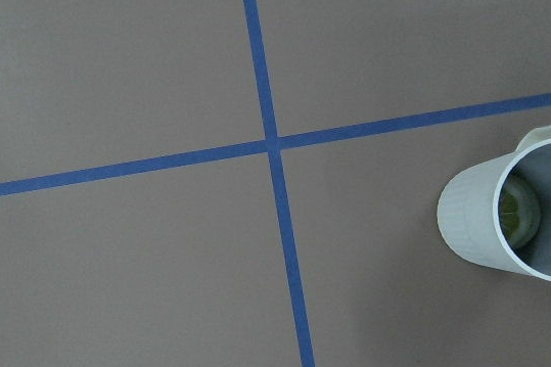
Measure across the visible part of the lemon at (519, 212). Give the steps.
Actual span ≈ 5.3 cm
Endpoints: (519, 177), (519, 248)
Span in pixels = 248 − 177 = 71 px
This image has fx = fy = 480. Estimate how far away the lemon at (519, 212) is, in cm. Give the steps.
Distance = focal length × actual span / span in pixels = 480 × 5.3 / 71 = 35.8 cm
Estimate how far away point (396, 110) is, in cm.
37.0
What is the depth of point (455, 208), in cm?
32.9
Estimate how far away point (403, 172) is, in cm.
36.9
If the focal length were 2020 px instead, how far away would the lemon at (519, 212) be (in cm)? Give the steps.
Distance = focal length × actual span / span in pixels = 2020 × 5.3 / 71 = 150.8 cm
